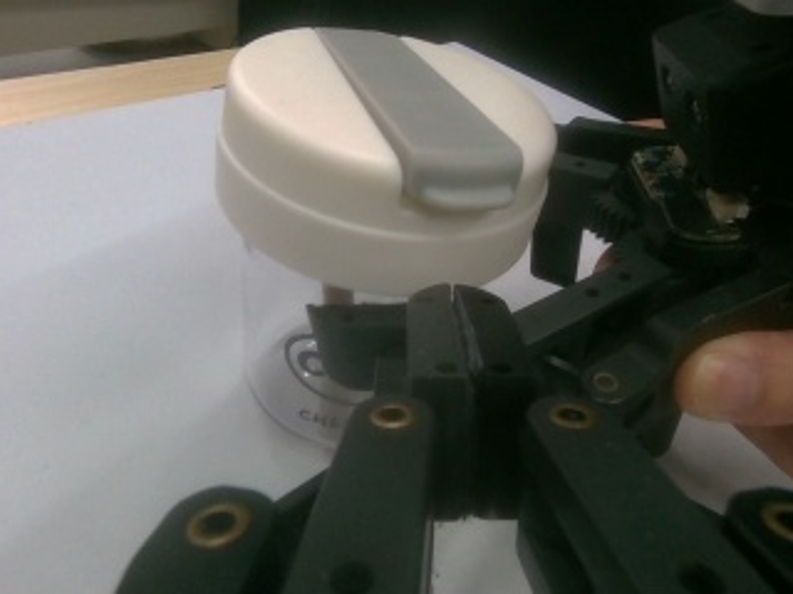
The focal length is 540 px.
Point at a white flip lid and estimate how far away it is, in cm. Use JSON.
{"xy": [385, 142], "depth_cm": 10.7}
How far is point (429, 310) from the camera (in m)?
0.09
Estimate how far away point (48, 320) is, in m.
0.20
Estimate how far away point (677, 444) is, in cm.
21.7
